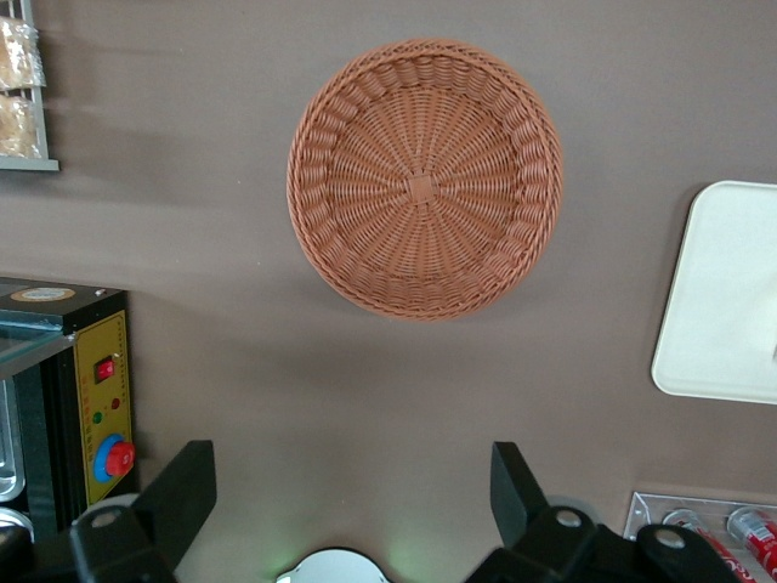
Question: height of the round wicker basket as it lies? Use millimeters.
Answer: 58 mm

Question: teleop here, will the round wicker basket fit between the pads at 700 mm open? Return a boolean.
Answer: true

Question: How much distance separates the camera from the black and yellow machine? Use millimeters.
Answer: 520 mm

